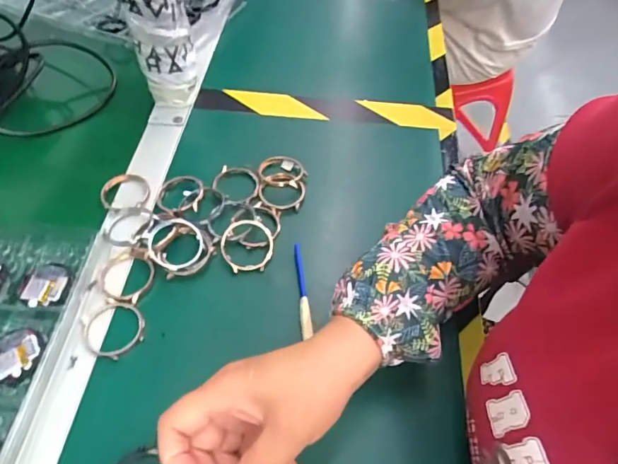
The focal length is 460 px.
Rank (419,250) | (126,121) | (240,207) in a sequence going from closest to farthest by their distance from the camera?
(419,250) → (240,207) → (126,121)

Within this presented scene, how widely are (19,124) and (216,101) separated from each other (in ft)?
0.920

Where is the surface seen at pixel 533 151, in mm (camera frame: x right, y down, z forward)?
(151, -54, 306)

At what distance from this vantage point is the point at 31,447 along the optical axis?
31.6cm

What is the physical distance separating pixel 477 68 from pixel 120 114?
815mm

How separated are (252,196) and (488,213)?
224 mm

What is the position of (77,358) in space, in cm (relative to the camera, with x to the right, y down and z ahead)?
(-17.8, 9.7, 35.0)

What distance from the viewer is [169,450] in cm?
24.8

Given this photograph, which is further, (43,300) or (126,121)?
(126,121)

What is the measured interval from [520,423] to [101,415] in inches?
12.15

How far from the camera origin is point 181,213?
1.394 ft

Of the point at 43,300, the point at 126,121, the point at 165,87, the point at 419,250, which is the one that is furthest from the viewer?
the point at 126,121

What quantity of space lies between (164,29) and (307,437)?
1.317ft

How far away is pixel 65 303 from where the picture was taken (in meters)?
0.373

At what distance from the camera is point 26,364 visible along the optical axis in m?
0.342

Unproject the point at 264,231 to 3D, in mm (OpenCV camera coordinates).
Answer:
(-40, 0, 414)

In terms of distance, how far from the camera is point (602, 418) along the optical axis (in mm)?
214

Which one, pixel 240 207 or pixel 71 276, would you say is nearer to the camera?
pixel 71 276

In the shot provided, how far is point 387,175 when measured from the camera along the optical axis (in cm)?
51.5

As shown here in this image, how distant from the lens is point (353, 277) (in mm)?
317

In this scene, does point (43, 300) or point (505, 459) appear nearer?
point (505, 459)

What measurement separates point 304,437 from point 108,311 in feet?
0.696

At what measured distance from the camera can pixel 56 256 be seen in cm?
40.0
